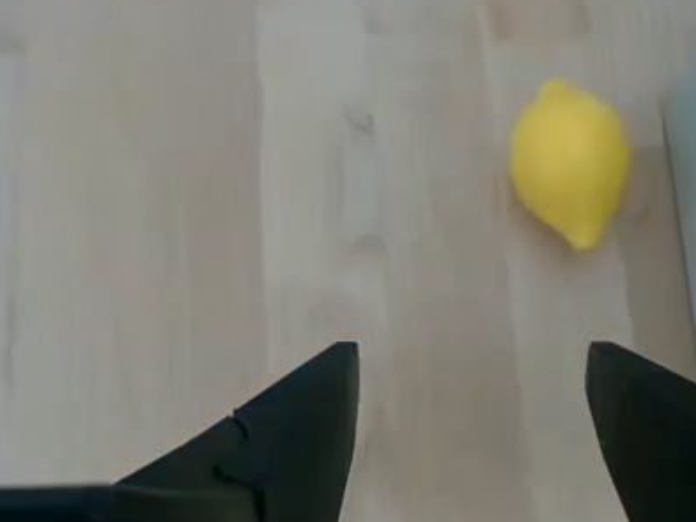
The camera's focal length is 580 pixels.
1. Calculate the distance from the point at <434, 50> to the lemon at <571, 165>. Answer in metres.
Approx. 0.086 m.
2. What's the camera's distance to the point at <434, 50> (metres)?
Approx. 0.238 m.
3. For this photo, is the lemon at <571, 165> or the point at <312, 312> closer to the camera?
The lemon at <571, 165>.
